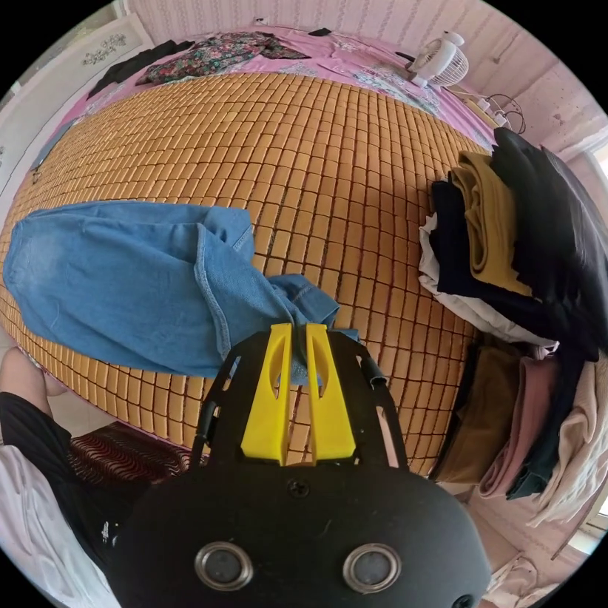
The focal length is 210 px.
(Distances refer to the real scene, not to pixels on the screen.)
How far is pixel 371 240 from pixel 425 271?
0.087 m

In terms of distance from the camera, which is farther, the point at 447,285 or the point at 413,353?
the point at 413,353

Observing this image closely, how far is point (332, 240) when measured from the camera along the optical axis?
27.8cm

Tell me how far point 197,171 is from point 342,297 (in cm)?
31.6

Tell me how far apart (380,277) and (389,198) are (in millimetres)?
143

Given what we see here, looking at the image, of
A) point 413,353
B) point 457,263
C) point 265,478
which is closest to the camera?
point 265,478

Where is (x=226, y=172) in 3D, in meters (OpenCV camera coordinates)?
(-0.123, -0.216, 0.290)

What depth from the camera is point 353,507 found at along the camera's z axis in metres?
0.034

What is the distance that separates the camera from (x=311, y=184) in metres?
0.295

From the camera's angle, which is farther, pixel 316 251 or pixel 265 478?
pixel 316 251

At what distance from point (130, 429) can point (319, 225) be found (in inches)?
16.43

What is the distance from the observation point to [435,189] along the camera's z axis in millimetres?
287

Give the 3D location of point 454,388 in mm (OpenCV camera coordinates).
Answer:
(238, 126, 258)

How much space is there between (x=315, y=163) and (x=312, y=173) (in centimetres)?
2.4

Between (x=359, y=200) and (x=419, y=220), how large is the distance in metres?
0.106

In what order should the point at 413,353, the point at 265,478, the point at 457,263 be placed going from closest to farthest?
the point at 265,478
the point at 457,263
the point at 413,353

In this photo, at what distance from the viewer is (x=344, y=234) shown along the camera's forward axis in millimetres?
281

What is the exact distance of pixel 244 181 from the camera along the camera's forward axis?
28.7cm

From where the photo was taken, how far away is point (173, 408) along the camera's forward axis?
222 mm

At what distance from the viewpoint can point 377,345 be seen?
0.259m

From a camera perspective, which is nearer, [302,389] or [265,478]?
[265,478]

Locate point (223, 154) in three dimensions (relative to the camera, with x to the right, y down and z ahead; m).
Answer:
(-0.136, -0.264, 0.297)

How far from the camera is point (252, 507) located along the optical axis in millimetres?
34
